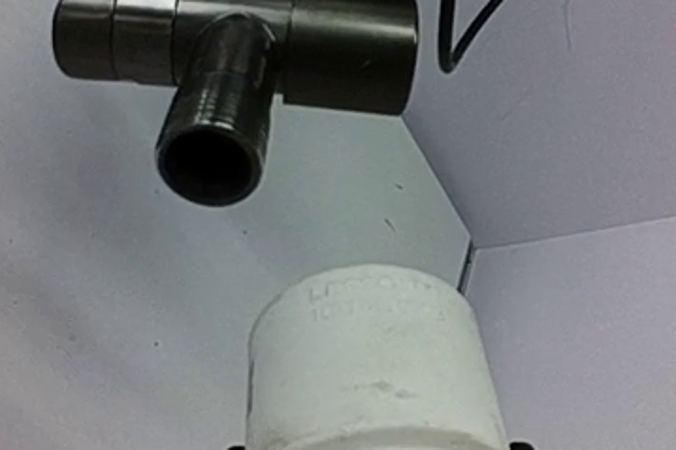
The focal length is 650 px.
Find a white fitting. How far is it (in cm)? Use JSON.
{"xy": [377, 449], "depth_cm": 7.2}
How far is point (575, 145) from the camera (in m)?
0.889
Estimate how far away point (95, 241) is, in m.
0.451
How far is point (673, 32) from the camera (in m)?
0.739
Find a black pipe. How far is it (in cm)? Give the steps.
Location: (213, 138)
Endpoints: (173, 101), (268, 117)
Size in the image = √((268 - 173)² + (117 - 101)²) = 96 px
Physical size ≈ 1.8 cm
Distance = focal length · physical size / size in the image = 650 · 1.8 / 96 = 12.2 cm
